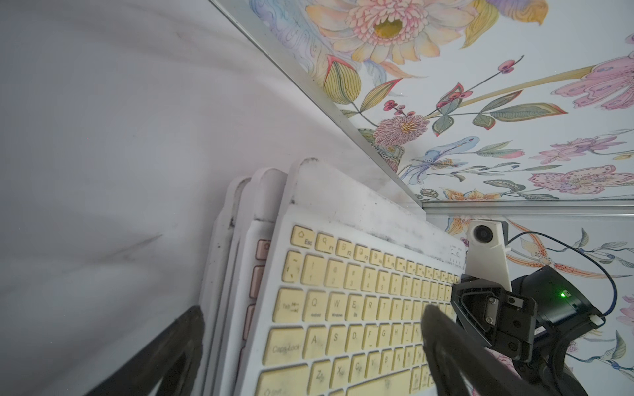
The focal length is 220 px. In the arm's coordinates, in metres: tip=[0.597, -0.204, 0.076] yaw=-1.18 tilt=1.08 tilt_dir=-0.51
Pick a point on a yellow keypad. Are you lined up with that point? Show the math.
Yellow keypad: pixel (302, 237)
Spot straight below the gripper: (290, 311)
Error right in the image ≈ 0.004 m
Error up in the image ≈ 0.032 m
Image right, in the arm's axes = (cos(yaw), sin(yaw)) = (cos(-1.18), sin(-1.18)) = (0.381, -0.925)
Image up, in the arm's axes = (-sin(yaw), cos(yaw)) = (0.925, 0.381)
Move = error right · image right + error up · image up = 0.004 · (0.381, -0.925) + 0.032 · (0.925, 0.381) = (0.031, 0.008) m
Goal = tip + move = (0.597, -0.204) + (0.031, 0.008) = (0.628, -0.196) m
Distance to move = √(0.031² + 0.008²) = 0.032 m
Lined up (within 0.02 m)? 0.032 ≥ 0.02, so no
